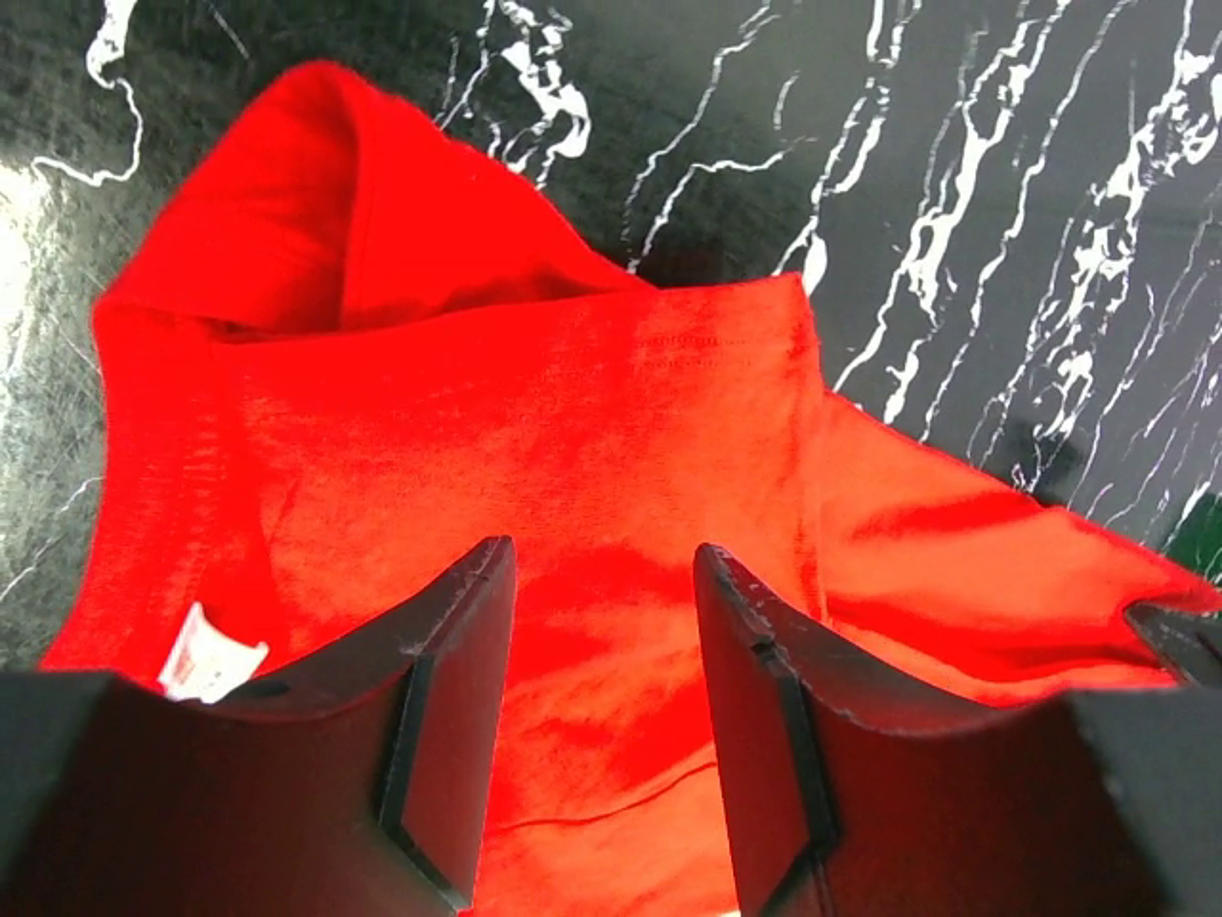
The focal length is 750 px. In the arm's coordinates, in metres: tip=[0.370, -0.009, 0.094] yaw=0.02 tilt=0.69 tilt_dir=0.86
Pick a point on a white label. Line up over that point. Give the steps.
White label: at (210, 663)
Going straight down, the gripper lands at: (489, 458)
Offset right in the image ≈ -0.076 m
Offset up in the image ≈ -0.048 m
Image right, in the arm's axes = (cos(yaw), sin(yaw)) = (cos(0.02), sin(0.02)) = (1.000, 0.020)
Image up, in the arm's axes = (-sin(yaw), cos(yaw)) = (-0.020, 1.000)
Move = offset right × image right + offset up × image up = -0.076 × (1.000, 0.020) + (-0.048) × (-0.020, 1.000) = (-0.075, -0.050) m
Target = tip + move = (0.370, -0.009) + (-0.075, -0.050) = (0.295, -0.059) m
Distance to move = √((-0.075)² + (-0.050)²) = 0.090 m
Already lined up (within 0.02 m)? 0.090 ≥ 0.02, so no
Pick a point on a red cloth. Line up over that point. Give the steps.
Red cloth: at (375, 363)
Going straight down, the gripper lands at: (489, 458)
Offset right in the image ≈ -0.027 m
Offset up in the image ≈ 0.029 m
Image right, in the arm's axes = (cos(yaw), sin(yaw)) = (cos(0.02), sin(0.02)) = (1.000, 0.020)
Image up, in the arm's axes = (-sin(yaw), cos(yaw)) = (-0.020, 1.000)
Move = offset right × image right + offset up × image up = -0.027 × (1.000, 0.020) + 0.029 × (-0.020, 1.000) = (-0.028, 0.028) m
Target = tip + move = (0.370, -0.009) + (-0.028, 0.028) = (0.342, 0.019) m
Distance to move = √((-0.028)² + 0.028²) = 0.040 m
Already lined up (within 0.02 m)? 0.040 ≥ 0.02, so no
